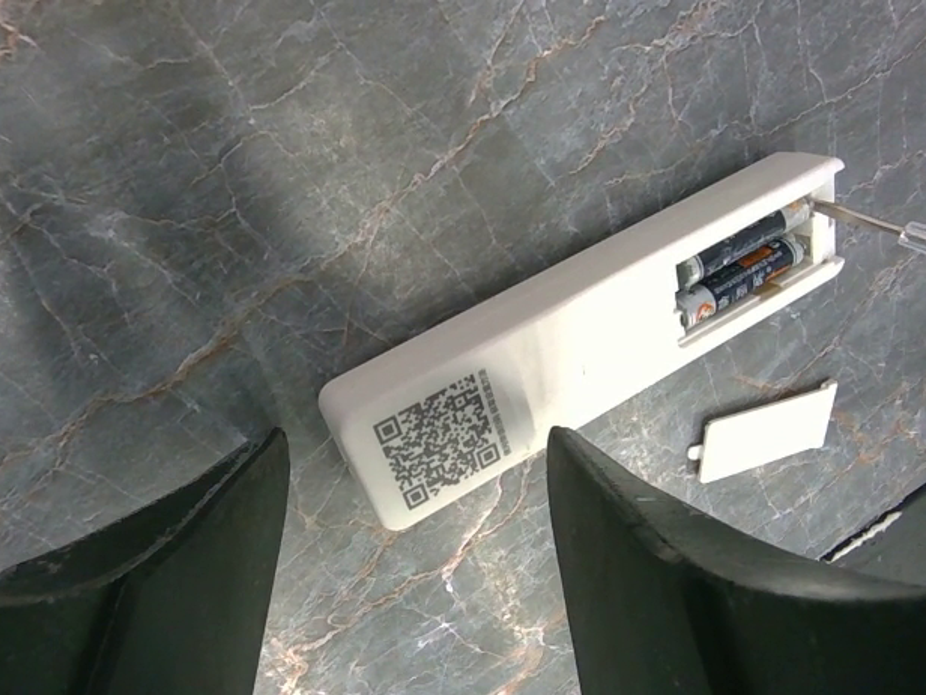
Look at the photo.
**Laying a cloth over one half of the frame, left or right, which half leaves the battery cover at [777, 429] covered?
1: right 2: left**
1

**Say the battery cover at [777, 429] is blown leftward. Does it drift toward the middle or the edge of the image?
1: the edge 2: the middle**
2

